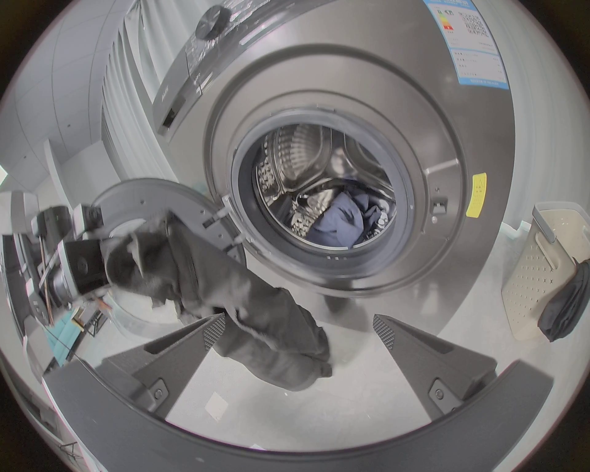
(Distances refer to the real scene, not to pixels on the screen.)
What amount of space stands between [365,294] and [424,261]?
15.2 centimetres

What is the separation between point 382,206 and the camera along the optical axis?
19.46 inches

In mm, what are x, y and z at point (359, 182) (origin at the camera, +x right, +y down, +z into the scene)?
(199, -167, 463)

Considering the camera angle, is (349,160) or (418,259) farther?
(349,160)

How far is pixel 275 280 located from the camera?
0.470 metres

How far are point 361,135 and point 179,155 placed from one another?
0.390m

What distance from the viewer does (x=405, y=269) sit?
0.238m

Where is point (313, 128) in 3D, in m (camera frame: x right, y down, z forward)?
(0.053, -0.329, 0.432)

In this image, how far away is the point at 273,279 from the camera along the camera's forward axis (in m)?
0.473

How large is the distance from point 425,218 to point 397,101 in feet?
0.478

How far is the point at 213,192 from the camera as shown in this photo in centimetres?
34.3

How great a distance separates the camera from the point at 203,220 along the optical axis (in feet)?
1.034

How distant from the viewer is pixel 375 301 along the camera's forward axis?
324mm

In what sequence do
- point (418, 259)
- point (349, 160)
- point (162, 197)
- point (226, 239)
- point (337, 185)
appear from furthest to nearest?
point (337, 185) > point (349, 160) > point (226, 239) > point (162, 197) > point (418, 259)

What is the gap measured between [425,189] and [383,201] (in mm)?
353

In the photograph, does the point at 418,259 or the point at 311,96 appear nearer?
the point at 311,96

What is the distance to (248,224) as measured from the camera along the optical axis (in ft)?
1.176
